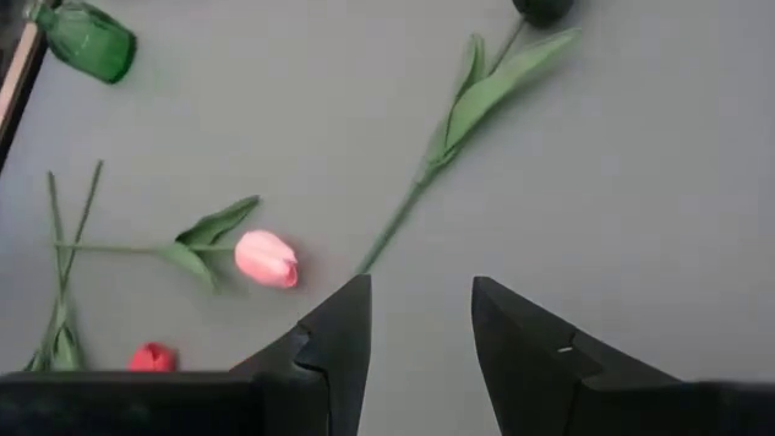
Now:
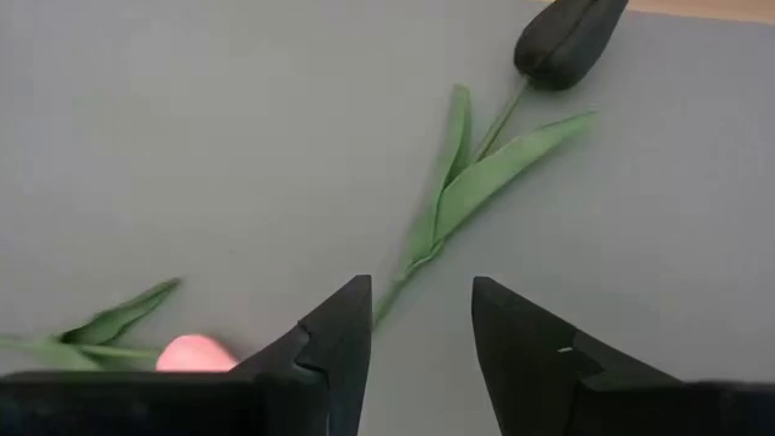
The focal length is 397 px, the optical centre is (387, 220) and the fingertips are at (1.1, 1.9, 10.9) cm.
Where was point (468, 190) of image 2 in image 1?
[473, 101]
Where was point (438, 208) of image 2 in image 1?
[450, 119]
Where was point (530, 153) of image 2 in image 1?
[523, 68]
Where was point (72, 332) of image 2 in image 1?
[184, 234]
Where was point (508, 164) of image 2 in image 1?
[504, 77]
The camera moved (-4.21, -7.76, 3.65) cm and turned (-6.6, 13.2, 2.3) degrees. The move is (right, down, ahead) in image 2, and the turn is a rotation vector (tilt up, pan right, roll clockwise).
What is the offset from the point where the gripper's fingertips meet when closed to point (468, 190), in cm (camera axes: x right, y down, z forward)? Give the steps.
Match in image 1: (473, 101)
Lens distortion: small
Without the rotation = (473, 101) rotated by (6.6, -13.2, -2.3) degrees = (376, 51)
Parallax in y = 51 - 190 = -139 px
Pixels from centre = 51 - 220 = -169 px
Depth = (focal length * move down - pixels from centre * move ahead) / parallax = (397 * (-7.76) - (-169) * 3.65) / (-139) = (-3080.72 - (-616.85)) / (-139) = -2463.87 / (-139) = 17.7 cm
Right of the camera = (x - centre x) * depth / focal length = (468 - 387) * 17.7 / 397 = 3.6 cm
Down from the camera = (y - centre y) * depth / focal length = (190 - 220) * 17.7 / 397 = -1.3 cm
Offset = (right, down, depth) - fingertips = (3.6, -1.3, 17.7) - (1.1, 1.9, 10.9) = (2.5, -3.2, 6.8) cm
Between the fingers? no
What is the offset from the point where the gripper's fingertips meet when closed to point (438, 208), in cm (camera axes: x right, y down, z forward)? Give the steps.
Match in image 1: (450, 119)
Lens distortion: small
Without the rotation = (450, 119) rotated by (6.6, -13.2, -2.3) degrees = (353, 69)
Parallax in y = 69 - 208 = -139 px
Pixels from centre = 69 - 220 = -151 px
Depth = (focal length * move down - pixels from centre * move ahead) / parallax = (397 * (-7.76) - (-151) * 3.65) / (-139) = (-3080.72 - (-551.15)) / (-139) = -2529.57 / (-139) = 18.2 cm
Right of the camera = (x - centre x) * depth / focal length = (438 - 387) * 18.2 / 397 = 2.3 cm
Down from the camera = (y - centre y) * depth / focal length = (208 - 220) * 18.2 / 397 = -0.6 cm
Offset = (right, down, depth) - fingertips = (2.3, -0.6, 18.2) - (1.1, 1.9, 10.9) = (1.2, -2.5, 7.3) cm
Between the fingers? no
